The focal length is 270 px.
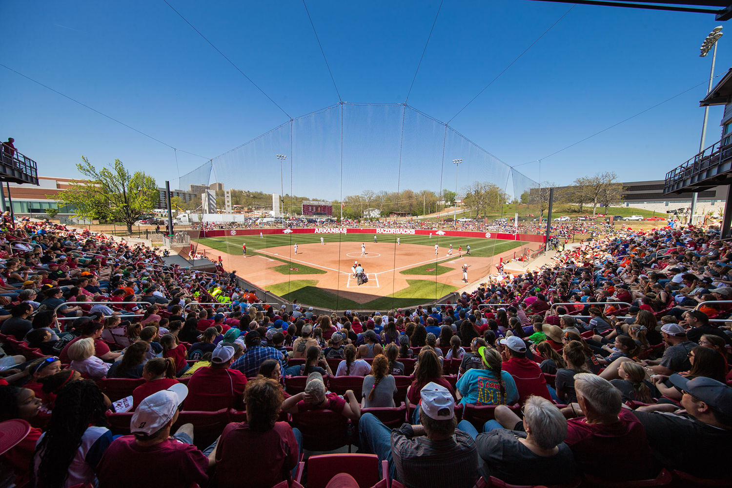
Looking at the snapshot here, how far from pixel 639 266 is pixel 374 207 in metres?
15.6

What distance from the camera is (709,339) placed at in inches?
146

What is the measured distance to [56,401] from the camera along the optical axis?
1970 mm

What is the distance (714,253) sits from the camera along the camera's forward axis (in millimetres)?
10867

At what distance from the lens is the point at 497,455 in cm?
203

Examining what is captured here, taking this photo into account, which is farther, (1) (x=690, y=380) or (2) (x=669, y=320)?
(2) (x=669, y=320)

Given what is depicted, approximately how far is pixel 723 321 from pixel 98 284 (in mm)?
18103

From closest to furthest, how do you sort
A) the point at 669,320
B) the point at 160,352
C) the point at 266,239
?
the point at 160,352 < the point at 669,320 < the point at 266,239

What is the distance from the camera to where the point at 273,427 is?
206cm

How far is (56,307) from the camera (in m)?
6.14

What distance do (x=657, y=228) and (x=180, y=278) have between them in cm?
5447

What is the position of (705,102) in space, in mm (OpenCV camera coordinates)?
(19013, -7903, 15344)

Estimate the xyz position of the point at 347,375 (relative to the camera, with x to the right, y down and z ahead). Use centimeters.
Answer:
(-28, 202, 423)

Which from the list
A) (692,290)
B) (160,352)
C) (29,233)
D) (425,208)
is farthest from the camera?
(425,208)

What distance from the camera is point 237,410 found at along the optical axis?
3.12m

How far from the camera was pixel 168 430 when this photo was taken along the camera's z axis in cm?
195

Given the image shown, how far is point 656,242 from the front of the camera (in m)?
17.4

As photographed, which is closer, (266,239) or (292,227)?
(292,227)

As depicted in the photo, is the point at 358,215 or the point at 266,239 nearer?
the point at 358,215

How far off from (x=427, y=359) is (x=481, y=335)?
4528 mm

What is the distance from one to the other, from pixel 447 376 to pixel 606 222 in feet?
208

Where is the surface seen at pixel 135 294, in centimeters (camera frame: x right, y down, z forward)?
(-820, 181, 976)

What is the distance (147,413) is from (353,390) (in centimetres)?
260
